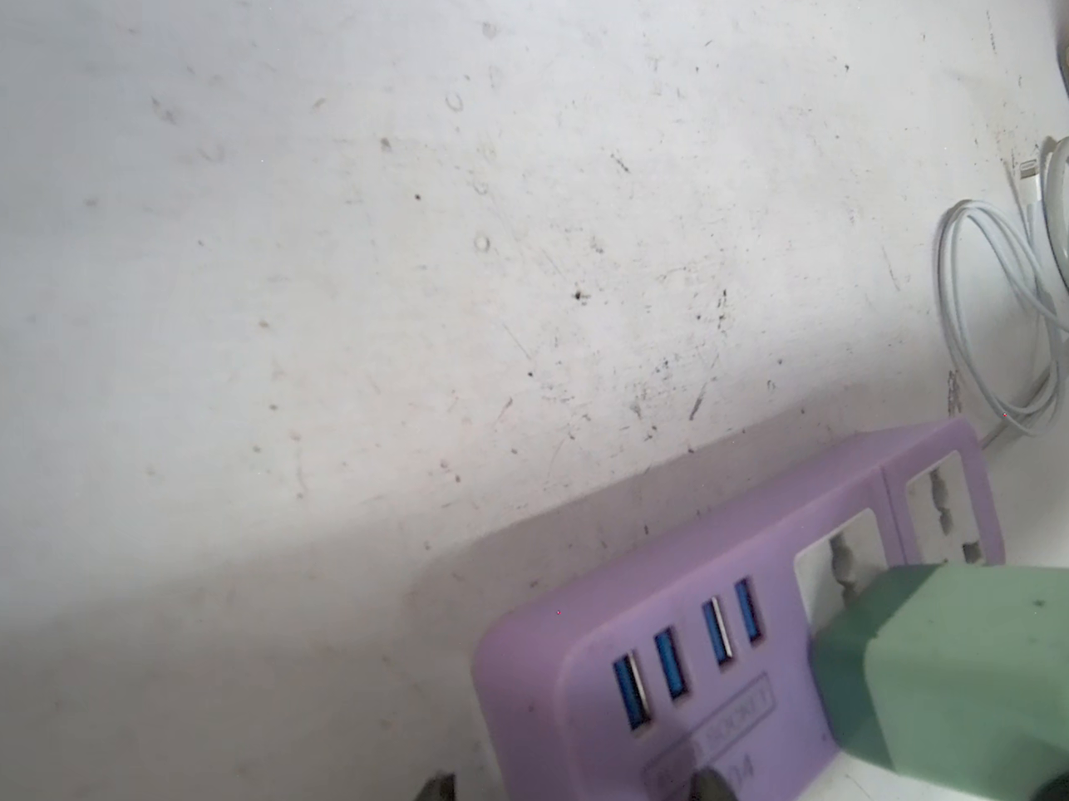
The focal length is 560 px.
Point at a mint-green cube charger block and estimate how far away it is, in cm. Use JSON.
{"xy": [992, 674], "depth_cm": 8.9}
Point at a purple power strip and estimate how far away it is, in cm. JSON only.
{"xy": [642, 677], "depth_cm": 9.3}
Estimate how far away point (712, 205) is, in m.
0.160
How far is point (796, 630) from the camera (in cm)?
11.4
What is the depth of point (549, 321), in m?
0.126
